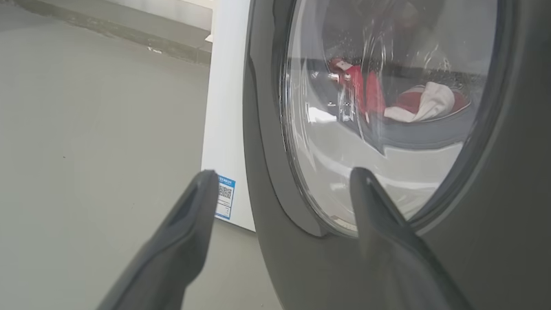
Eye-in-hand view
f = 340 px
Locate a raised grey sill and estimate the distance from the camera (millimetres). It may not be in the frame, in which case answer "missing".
(104, 14), 1260 mm
